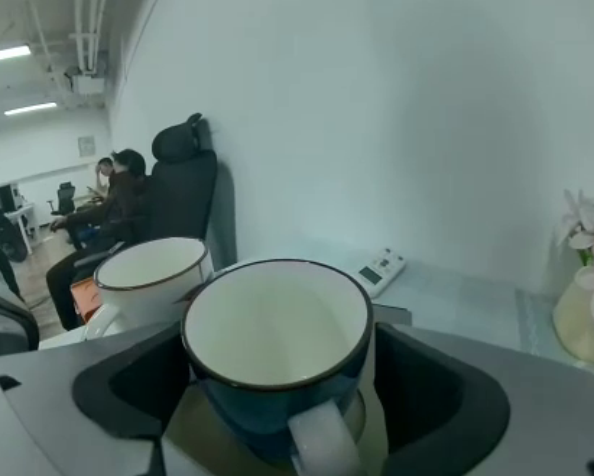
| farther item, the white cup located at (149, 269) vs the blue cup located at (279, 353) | The white cup. |
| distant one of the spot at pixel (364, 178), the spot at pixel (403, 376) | The spot at pixel (364, 178). |
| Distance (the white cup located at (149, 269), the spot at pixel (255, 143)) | 519 millimetres. |
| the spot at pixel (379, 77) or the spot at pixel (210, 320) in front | The spot at pixel (210, 320). |
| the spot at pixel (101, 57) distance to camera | 2042 millimetres. |
